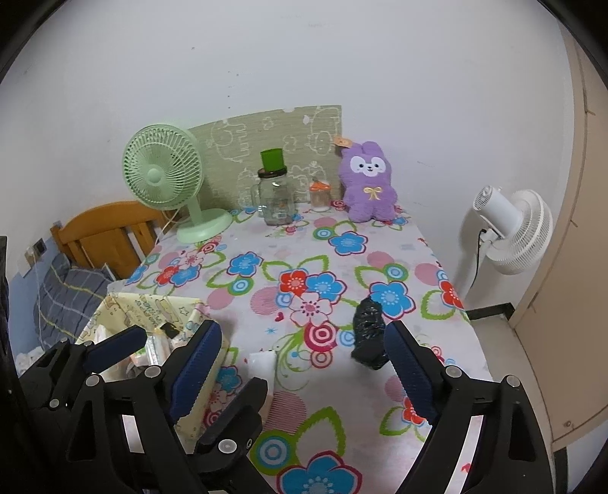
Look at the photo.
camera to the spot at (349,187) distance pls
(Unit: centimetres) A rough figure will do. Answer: I'd say 54 cm.
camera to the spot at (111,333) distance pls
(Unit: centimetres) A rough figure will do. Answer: I'd say 26 cm.
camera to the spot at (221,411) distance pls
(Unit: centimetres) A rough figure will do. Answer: I'd say 23 cm.
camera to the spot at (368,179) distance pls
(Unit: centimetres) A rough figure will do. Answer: I'd say 51 cm.
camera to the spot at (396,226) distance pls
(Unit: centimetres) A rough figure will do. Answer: I'd say 52 cm.
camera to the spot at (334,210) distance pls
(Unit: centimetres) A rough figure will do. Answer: I'd say 61 cm.
